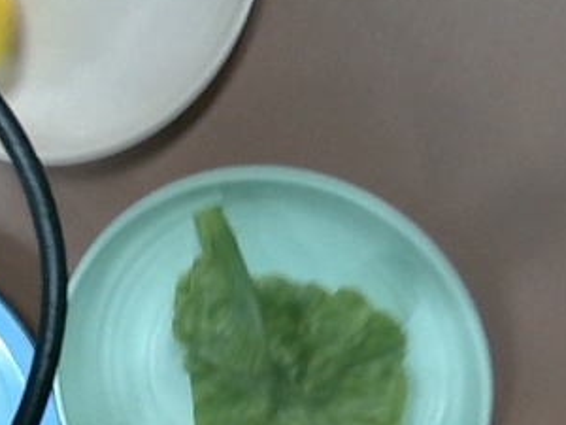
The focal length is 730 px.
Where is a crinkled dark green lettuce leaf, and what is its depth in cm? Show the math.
Position in the image: (295, 367)
Edges: (183, 355), (404, 355)
Apparent size = 404 - 183 = 221 px
True size ≈ 9.9 cm
Depth = focal length · true size / apparent size = 730 · 9.9 / 221 = 32.7 cm
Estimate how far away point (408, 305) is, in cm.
30.8
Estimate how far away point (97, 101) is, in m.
0.318
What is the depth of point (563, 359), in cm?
32.1
